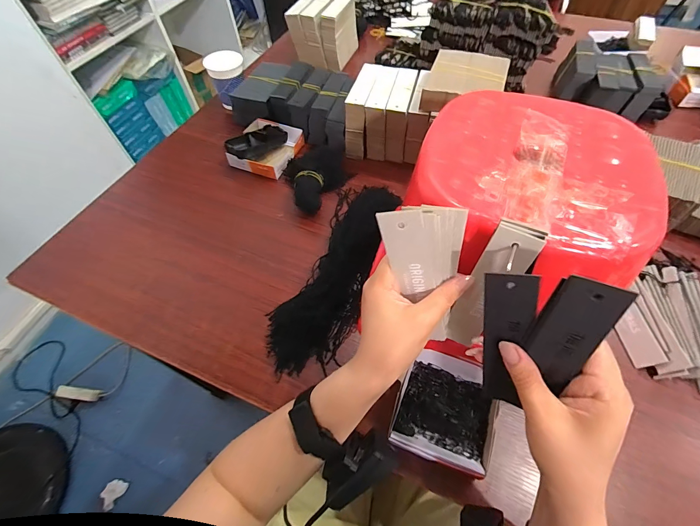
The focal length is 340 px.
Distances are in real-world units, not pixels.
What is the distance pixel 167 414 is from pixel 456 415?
1.02 meters

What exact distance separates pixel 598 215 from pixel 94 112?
160.2 centimetres

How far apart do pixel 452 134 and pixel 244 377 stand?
0.35 m

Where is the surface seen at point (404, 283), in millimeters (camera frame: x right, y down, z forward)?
(43, 16, 268)

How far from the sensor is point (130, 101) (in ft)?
4.59

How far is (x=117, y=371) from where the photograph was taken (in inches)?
46.08

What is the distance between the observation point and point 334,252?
47.9 centimetres

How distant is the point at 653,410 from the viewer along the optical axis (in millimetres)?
382

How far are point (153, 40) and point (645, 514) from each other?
73.91 inches

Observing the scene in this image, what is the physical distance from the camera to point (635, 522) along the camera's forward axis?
1.093 feet

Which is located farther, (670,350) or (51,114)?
(51,114)

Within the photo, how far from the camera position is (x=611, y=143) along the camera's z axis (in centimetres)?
29.3

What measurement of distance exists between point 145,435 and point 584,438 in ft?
3.96

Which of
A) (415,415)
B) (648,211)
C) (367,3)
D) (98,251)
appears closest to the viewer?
(648,211)

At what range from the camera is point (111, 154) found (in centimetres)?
141.5

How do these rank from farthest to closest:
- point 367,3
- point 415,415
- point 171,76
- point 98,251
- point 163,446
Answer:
point 171,76 > point 163,446 > point 367,3 > point 98,251 > point 415,415

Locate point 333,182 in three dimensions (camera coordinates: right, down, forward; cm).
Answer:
(-2.8, -13.5, 57.1)

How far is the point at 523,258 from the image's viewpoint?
23.5 cm

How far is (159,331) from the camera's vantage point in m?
0.45

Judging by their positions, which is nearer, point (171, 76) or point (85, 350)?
point (85, 350)

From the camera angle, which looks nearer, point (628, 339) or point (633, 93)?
point (628, 339)

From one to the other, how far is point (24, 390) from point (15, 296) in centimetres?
33.0

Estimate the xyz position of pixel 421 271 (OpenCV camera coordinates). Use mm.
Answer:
(54, 6, 256)
